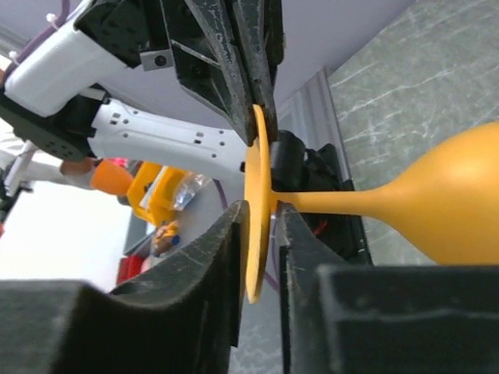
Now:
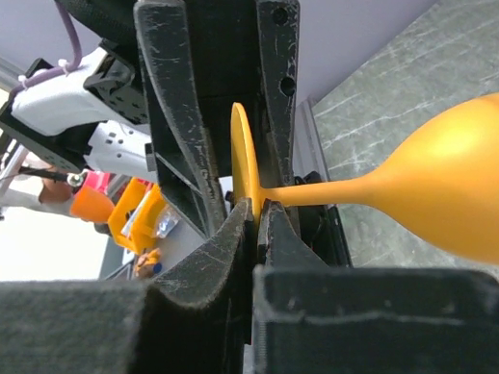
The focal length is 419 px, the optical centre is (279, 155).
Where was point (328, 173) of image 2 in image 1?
[343, 145]
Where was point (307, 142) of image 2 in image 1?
[323, 114]
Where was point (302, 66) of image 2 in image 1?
[318, 34]
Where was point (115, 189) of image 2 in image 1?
[134, 162]
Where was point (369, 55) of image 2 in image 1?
[387, 21]
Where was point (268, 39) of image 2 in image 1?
moved
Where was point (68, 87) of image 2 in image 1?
moved
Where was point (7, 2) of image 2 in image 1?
out of view
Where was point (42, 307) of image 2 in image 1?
on the gripper
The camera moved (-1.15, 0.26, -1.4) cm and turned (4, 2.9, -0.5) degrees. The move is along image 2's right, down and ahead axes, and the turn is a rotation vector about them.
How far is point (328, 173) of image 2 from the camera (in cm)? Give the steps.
In image 1: (343, 145)
Lens distortion: small
Corrected for the turn = (343, 145) rotated by (-4, -2.9, 0.5) degrees = (321, 175)
Parallax in x = 321 - 328 = -7 px, too small to triangulate
Estimated depth ~ 65.6 cm
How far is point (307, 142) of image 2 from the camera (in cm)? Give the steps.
In image 1: (323, 114)
Lens distortion: small
Corrected for the turn = (323, 114) rotated by (-4, -2.9, 0.5) degrees = (302, 144)
Parallax in x = 302 - 307 = -5 px, too small to triangulate
Estimated depth ~ 72.8 cm
